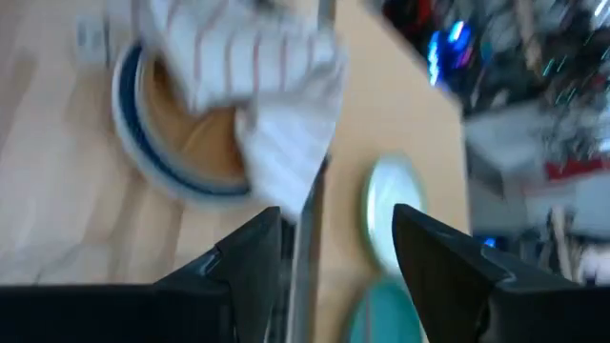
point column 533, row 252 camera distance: 239.5 cm
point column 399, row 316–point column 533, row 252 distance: 242.1 cm
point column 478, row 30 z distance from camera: 255.7 cm
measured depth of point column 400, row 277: 62.5 cm
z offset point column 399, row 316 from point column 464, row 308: 54.7 cm
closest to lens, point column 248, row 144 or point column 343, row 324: point column 248, row 144
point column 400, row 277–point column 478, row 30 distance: 269.3 cm
